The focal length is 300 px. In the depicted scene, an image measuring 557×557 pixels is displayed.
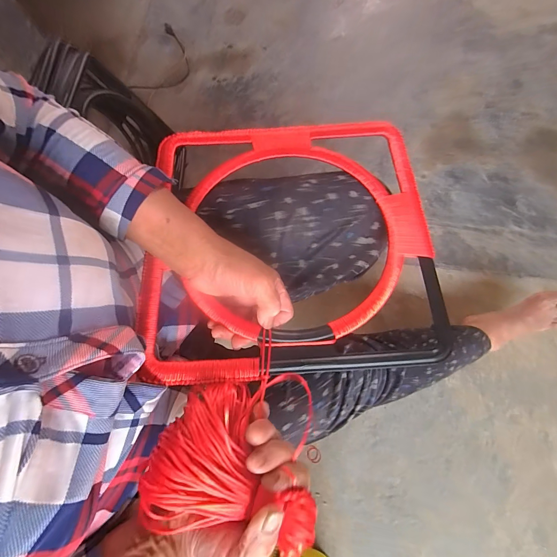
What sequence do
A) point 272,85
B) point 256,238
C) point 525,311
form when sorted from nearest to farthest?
point 256,238
point 525,311
point 272,85

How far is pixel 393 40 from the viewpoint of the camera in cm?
106.0

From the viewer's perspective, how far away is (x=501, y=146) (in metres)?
0.95

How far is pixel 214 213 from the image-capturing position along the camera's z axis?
0.37m

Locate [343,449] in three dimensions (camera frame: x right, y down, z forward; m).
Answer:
(0.142, 0.372, 0.658)

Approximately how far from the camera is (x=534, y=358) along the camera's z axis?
707 mm

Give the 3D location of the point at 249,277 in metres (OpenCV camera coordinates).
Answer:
(-0.027, -0.001, 0.283)

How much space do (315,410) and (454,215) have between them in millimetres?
749

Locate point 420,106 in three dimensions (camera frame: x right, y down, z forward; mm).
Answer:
(466, -564, 987)

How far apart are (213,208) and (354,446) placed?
591mm

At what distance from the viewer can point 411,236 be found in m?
0.36

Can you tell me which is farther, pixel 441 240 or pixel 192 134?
pixel 441 240

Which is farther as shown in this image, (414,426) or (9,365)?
(414,426)

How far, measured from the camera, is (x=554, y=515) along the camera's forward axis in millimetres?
620

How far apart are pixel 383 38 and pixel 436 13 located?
0.852 ft

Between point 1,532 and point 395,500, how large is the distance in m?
0.69

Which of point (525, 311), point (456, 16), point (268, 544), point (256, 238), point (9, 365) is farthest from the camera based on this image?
point (456, 16)

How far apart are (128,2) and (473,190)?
134.7 centimetres

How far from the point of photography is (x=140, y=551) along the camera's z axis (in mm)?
254

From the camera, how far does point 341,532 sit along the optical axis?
0.61 meters

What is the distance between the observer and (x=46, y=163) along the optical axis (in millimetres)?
283

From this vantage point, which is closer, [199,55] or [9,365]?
[9,365]

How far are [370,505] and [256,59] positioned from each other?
1.36m
